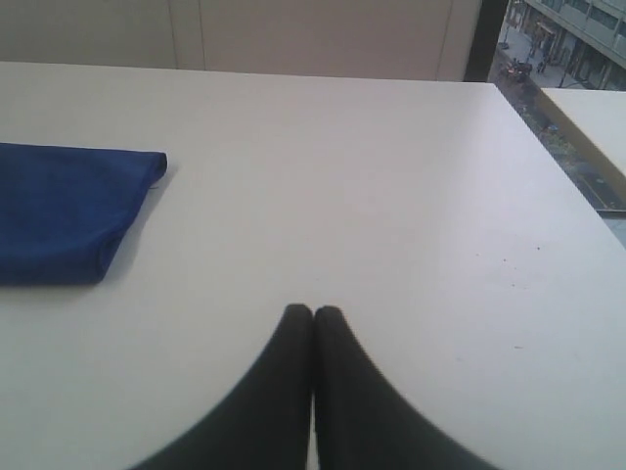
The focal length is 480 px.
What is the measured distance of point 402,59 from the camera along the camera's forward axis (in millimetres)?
845

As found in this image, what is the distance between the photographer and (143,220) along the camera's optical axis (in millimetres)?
410

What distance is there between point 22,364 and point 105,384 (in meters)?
0.06

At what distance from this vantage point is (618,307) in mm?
339

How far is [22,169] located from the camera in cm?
44.3

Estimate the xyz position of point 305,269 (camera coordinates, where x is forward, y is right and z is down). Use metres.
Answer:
(0.365, -0.005, 0.042)

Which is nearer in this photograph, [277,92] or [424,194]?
[424,194]

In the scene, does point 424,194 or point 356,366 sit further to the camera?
point 424,194

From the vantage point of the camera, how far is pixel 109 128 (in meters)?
0.54

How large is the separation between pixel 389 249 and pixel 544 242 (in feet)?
0.42

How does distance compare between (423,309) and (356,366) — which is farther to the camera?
(423,309)

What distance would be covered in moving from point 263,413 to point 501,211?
0.40 meters

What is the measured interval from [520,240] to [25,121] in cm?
53.5

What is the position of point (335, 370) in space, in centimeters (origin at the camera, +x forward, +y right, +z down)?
(8.6, 0.4, 2.8)

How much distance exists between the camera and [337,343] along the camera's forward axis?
96mm

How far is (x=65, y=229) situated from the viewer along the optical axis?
1.243ft

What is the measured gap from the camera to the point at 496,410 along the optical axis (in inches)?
10.77
